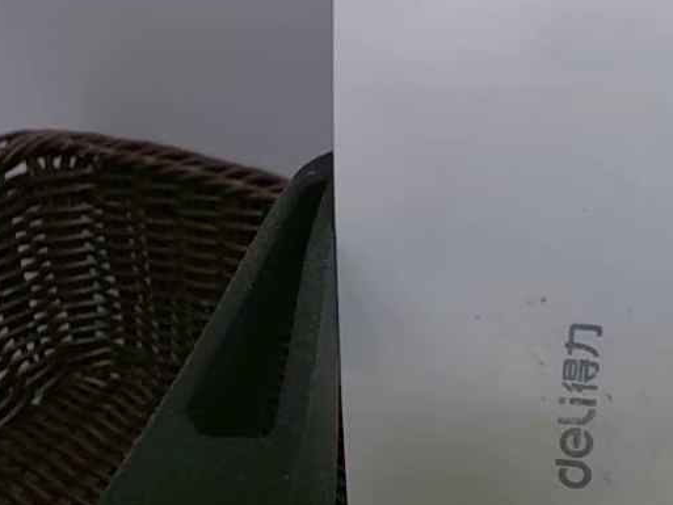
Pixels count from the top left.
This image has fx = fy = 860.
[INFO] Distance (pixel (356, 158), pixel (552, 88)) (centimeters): 2.7
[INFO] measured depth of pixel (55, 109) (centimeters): 41.1
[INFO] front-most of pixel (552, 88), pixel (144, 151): pixel (552, 88)
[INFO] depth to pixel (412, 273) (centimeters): 11.6
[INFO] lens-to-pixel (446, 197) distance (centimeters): 11.1
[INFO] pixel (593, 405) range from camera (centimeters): 11.3
